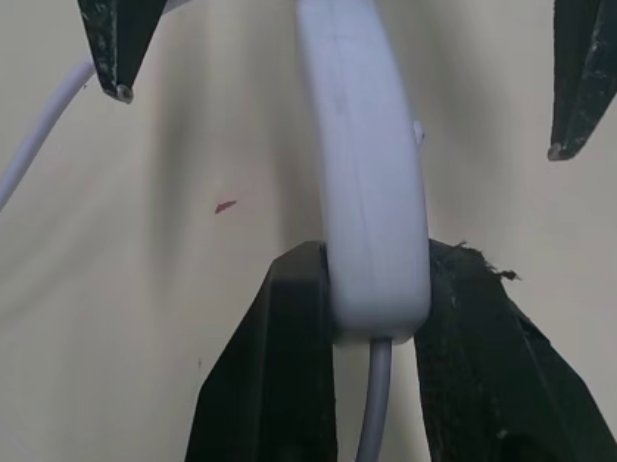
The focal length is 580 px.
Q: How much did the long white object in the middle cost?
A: I can't tell its price from the photo.
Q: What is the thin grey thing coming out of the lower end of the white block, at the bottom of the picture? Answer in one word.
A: Cable
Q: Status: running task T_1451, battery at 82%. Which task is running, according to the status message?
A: Task T_1451
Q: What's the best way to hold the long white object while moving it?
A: Firmly, by its solid body
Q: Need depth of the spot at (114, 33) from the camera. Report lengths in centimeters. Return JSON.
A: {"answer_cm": 9.4}
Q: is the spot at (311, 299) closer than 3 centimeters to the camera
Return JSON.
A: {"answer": false}
